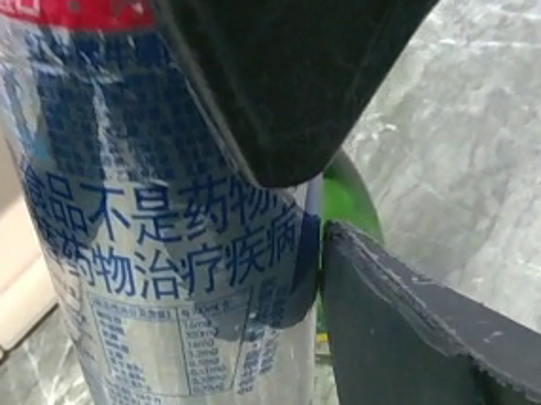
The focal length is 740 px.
Compared with the spot at pixel (x=267, y=362), is the spot at pixel (x=396, y=303) farther from the camera? Write 1 for yes and 0 for no. -> 0
Find the distance between the spot at pixel (x=398, y=241) and the camera. -> 0.421 m.
Looking at this photo, what's the depth of the spot at pixel (x=417, y=239)? -> 0.419 m.
